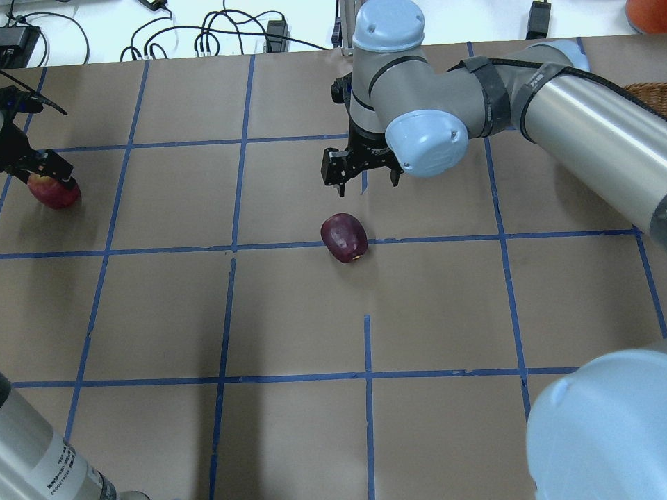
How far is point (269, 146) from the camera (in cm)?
98.6
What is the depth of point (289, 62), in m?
1.079
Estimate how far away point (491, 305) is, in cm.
82.4
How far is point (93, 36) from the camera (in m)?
1.259
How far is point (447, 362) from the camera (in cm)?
78.9
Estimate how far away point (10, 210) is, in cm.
95.2
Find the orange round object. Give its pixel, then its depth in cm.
(652, 17), 110.2 cm
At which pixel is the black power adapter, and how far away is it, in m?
(13, 47), 1.225 m
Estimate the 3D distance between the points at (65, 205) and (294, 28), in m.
0.687
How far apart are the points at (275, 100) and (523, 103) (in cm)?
67.2
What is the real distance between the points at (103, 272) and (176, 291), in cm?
14.6
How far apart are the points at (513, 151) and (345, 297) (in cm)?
43.8
